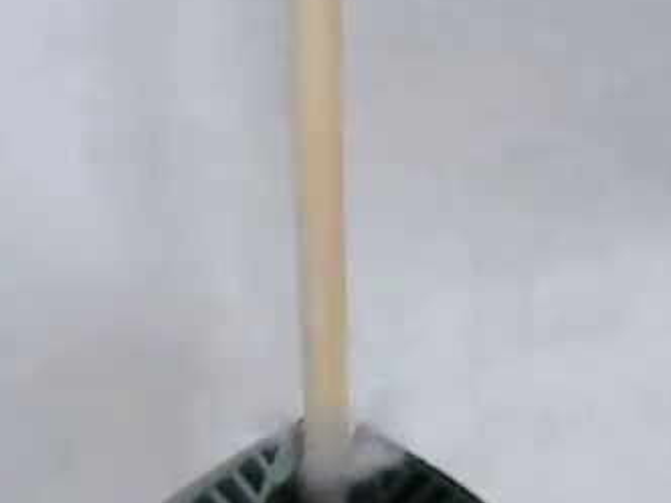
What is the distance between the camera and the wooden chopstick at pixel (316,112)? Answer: Looks like 14.9 cm.
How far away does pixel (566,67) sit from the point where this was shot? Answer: Close to 14.4 cm.
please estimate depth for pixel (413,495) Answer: That's 11.6 cm.
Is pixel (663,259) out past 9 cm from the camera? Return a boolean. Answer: true
